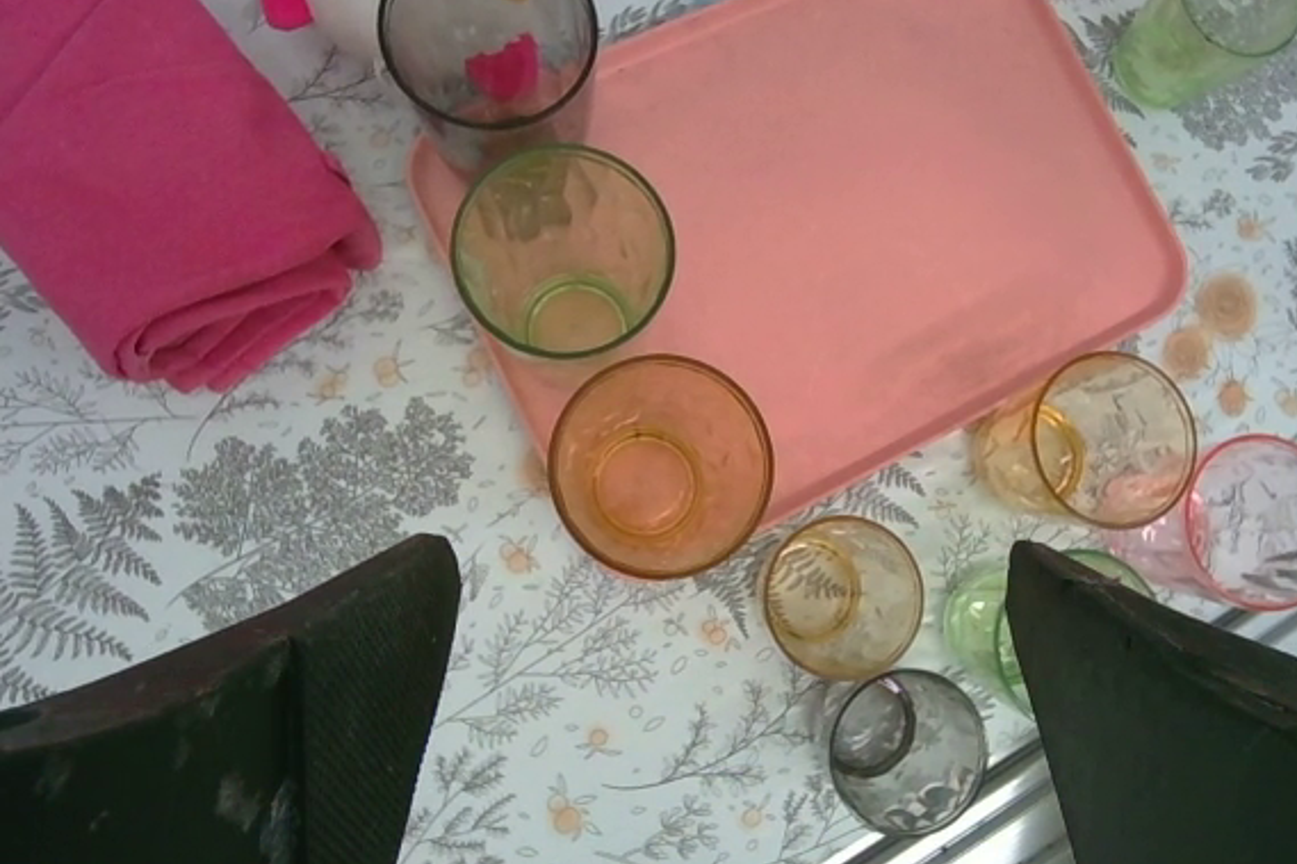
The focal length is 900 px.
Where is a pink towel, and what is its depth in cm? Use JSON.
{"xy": [178, 219], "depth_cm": 38.2}
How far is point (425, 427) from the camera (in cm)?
45.8
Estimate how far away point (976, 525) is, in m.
0.493
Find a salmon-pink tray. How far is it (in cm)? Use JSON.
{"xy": [919, 219], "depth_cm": 50.5}
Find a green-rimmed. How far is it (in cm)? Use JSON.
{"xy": [564, 231], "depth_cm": 41.0}
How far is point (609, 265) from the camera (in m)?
0.447
